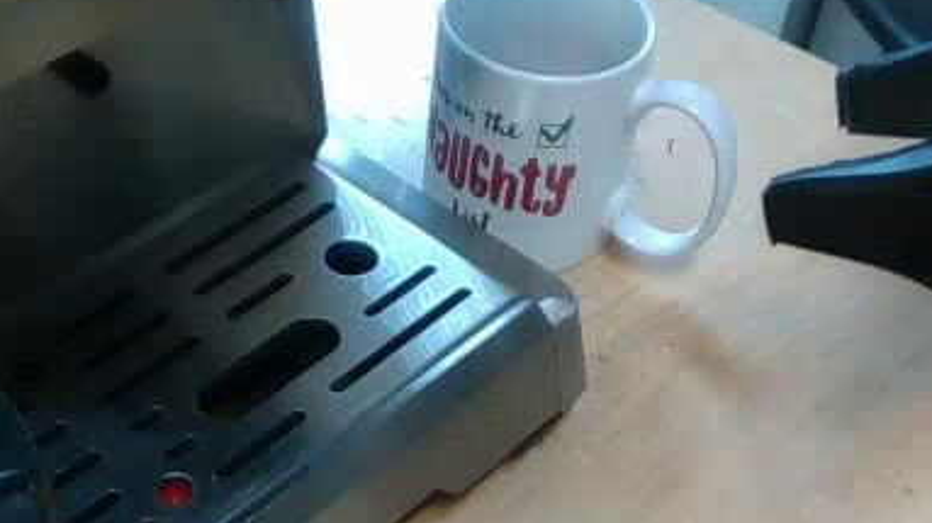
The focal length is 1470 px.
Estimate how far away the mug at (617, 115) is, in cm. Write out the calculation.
Physical span: about 10.8 cm
Edges: (429, 115), (726, 115)
Span in pixels = 726 - 429 = 297 px
Distance from the camera = focal length * physical span / span in pixels = 1470 * 10.8 / 297 = 53.5 cm
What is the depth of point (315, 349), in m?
0.475
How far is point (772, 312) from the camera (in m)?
0.577
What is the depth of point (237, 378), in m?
0.463
